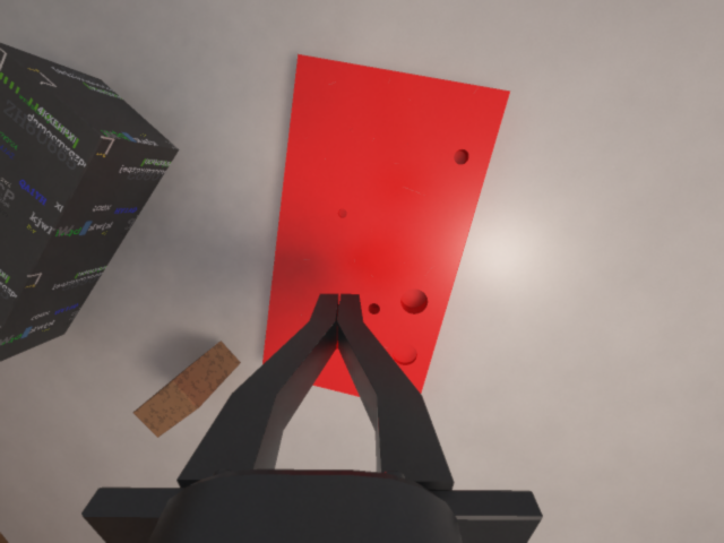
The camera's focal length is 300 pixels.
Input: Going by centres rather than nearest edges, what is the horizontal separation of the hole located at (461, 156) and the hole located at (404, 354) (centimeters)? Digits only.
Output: 13.2
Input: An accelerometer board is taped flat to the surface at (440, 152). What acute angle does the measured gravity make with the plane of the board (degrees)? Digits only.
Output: 90
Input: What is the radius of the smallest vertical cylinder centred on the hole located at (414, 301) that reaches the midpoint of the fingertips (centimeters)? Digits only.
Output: 4.2
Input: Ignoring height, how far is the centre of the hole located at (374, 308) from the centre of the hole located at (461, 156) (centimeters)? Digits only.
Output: 10.9
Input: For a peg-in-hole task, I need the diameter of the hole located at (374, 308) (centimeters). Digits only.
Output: 0.8
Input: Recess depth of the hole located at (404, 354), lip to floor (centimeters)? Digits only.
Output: 0.4
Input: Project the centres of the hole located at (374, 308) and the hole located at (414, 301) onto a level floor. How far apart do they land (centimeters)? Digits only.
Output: 2.7
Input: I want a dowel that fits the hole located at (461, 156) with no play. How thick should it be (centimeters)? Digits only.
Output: 0.9
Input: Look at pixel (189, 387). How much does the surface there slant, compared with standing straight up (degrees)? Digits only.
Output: 1
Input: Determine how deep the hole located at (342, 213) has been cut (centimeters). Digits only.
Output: 0.3
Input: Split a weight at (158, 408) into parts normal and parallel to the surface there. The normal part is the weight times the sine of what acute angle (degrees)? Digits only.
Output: 90
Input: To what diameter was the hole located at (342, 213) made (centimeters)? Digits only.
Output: 0.6
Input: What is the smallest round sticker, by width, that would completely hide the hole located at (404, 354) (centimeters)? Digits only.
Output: 1.7
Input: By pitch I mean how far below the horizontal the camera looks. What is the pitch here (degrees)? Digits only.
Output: 73
